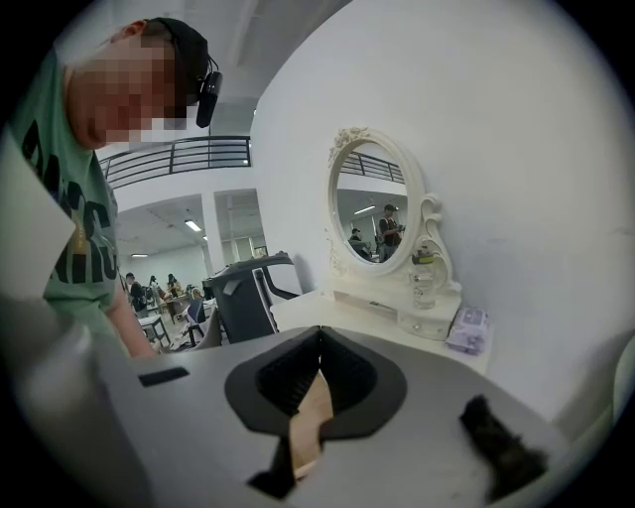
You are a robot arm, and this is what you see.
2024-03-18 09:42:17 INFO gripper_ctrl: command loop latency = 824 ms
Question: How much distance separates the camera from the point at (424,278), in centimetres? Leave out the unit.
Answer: 37

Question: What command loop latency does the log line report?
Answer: The log line reports a command loop latency of 824 ms.

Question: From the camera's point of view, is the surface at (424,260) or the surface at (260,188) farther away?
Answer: surface at (260,188)

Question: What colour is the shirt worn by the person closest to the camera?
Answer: The shirt is green.

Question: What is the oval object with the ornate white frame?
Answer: It is a mirror.

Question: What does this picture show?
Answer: A fisheye view from a gripper shows a grey surface in front, a person in a cap leaning in at the left, and a white table with an ornate mirror against a white wall, with a large room behind.

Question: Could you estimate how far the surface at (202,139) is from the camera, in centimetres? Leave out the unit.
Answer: 215

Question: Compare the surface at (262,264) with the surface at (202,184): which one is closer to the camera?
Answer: surface at (262,264)

